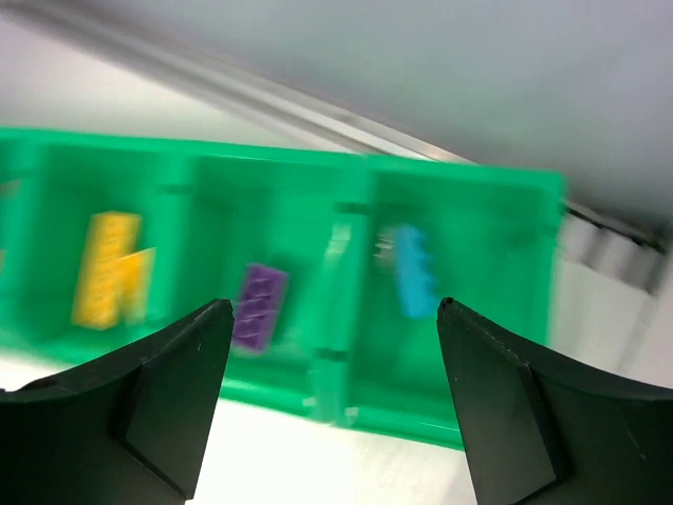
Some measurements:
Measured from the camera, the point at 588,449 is 2.3 inches away.
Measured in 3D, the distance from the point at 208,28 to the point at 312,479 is 15.4 inches.
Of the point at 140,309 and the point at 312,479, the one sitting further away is the point at 312,479.
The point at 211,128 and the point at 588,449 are 14.2 inches apart.
